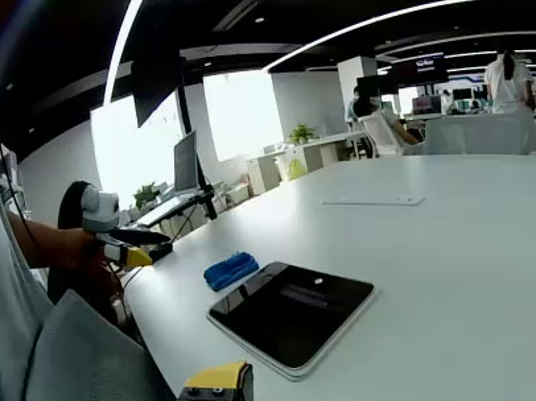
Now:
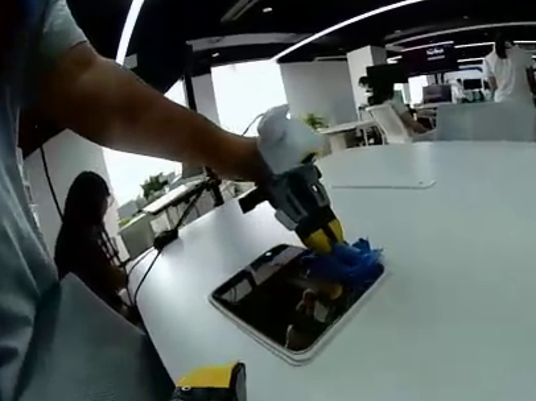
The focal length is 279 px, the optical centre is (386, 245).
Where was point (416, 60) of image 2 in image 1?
[406, 71]
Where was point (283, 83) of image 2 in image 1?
[274, 93]
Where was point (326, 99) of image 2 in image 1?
[317, 110]
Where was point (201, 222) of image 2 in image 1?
[194, 235]
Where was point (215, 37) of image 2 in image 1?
[208, 47]
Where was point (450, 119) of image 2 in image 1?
[442, 131]
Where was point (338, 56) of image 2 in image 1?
[329, 66]
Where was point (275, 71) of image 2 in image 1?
[266, 81]
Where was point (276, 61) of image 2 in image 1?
[268, 71]
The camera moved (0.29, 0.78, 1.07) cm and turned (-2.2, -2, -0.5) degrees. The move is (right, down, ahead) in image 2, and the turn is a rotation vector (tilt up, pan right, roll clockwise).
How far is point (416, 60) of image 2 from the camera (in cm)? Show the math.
Match in image 1: (406, 71)
Lens distortion: too large to triangulate
Depth: about 274.6 cm
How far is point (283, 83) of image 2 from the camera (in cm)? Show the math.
Match in image 1: (274, 93)
Lens distortion: too large to triangulate
Depth: about 390.0 cm
